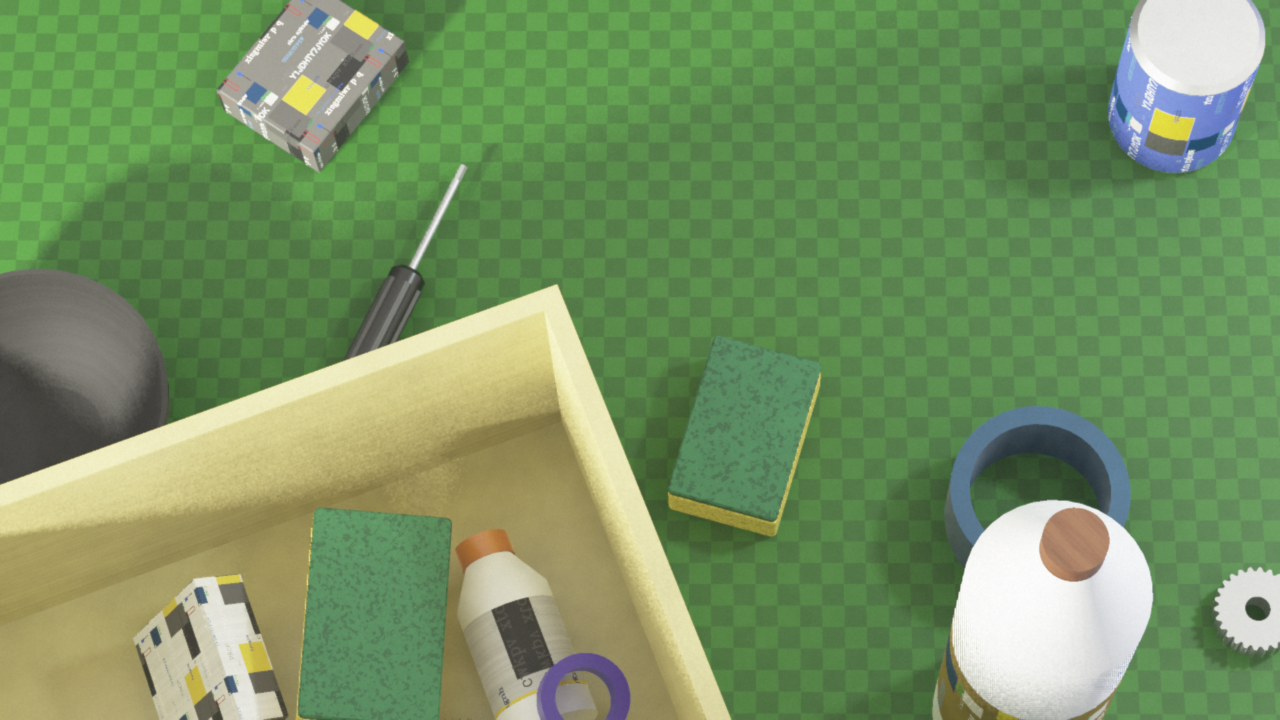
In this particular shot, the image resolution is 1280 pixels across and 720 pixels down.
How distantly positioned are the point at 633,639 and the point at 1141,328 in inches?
13.37

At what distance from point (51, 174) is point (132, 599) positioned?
0.877 feet

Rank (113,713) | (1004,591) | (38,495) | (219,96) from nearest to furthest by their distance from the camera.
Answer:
(1004,591) → (38,495) → (113,713) → (219,96)

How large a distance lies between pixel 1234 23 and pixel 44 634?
28.90 inches

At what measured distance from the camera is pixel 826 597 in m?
1.638

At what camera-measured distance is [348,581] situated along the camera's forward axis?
1555mm

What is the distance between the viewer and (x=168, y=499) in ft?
5.134

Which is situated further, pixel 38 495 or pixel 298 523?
pixel 298 523

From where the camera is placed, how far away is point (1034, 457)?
1663 millimetres

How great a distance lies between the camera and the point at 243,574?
164.9 cm

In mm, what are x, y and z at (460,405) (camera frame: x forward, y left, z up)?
(1597, 96, -24)

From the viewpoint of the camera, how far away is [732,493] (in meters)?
1.626

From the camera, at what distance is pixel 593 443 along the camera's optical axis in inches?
59.69

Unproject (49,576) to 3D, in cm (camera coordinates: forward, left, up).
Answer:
(160.2, 31.7, -11.6)

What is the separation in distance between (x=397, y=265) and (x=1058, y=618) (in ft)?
1.656

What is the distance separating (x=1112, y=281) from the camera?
1.700m

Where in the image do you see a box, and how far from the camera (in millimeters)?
[313, 77], 1728 millimeters

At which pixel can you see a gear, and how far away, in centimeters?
(1236, 616), 161.0 centimeters

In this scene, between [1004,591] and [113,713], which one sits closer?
[1004,591]
